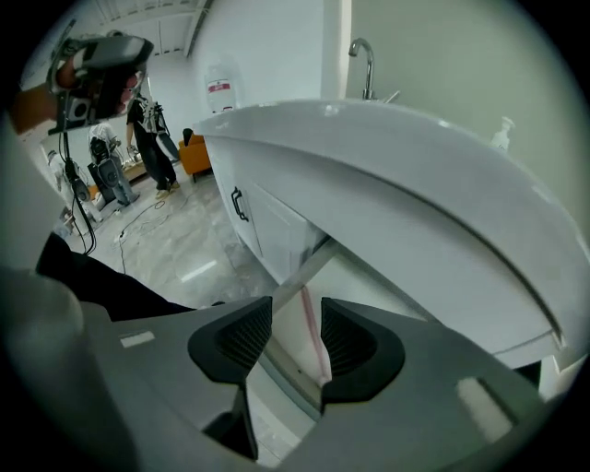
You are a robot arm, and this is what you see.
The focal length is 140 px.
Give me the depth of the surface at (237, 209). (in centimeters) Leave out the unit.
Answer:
43.8
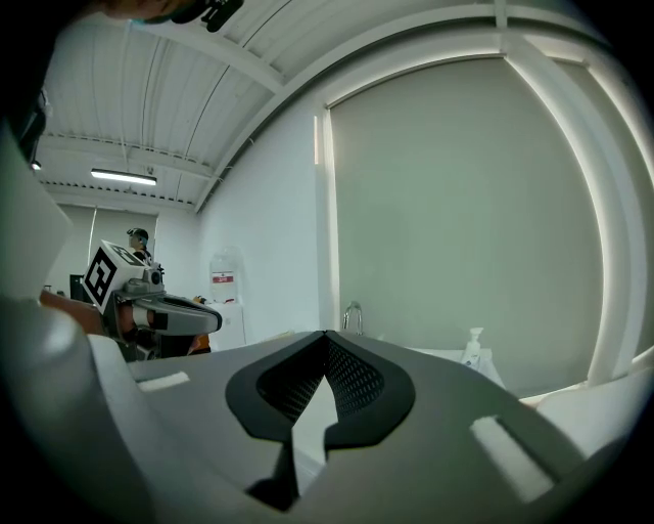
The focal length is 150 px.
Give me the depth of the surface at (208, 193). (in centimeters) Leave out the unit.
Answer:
257.6
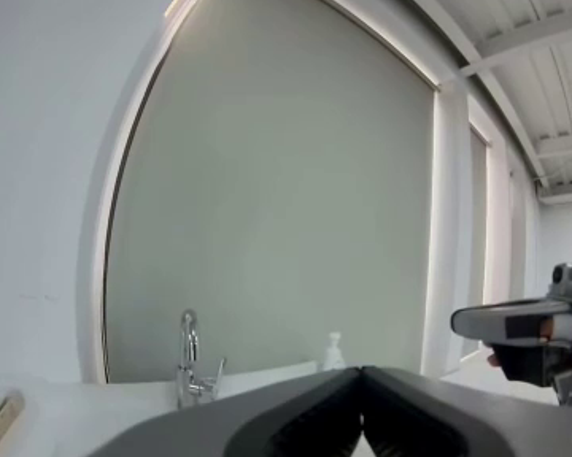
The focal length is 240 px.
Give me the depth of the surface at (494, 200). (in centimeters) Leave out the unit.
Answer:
169.4
